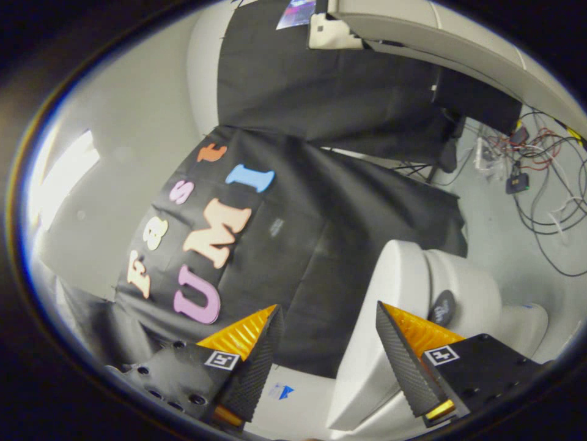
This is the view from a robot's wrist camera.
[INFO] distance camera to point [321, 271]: 0.83 m
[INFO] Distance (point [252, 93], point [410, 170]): 1.21 m
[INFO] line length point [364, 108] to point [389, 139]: 0.26 m
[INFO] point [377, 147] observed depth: 1.03 m
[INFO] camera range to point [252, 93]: 1.06 m
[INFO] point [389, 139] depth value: 0.97 m
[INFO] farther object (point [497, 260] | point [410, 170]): Point [410, 170]
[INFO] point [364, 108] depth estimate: 0.89 m
